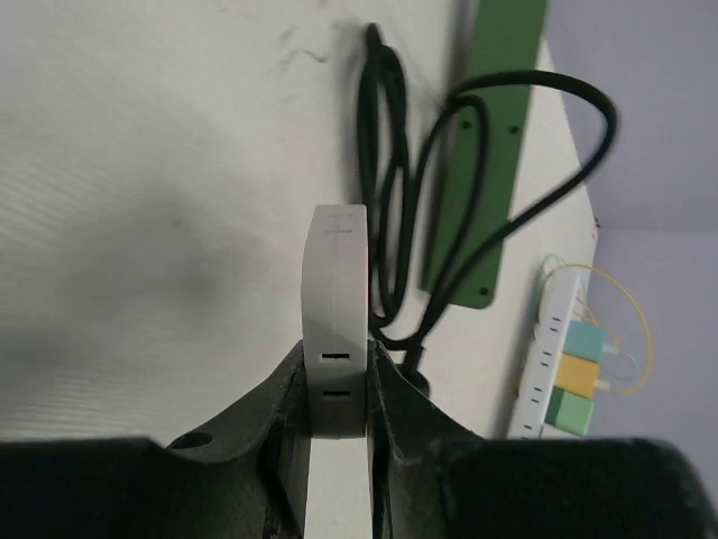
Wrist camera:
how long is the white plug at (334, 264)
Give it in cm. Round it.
7

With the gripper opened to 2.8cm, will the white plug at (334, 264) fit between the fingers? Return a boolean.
true

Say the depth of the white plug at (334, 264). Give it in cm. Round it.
11

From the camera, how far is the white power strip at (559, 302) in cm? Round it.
52

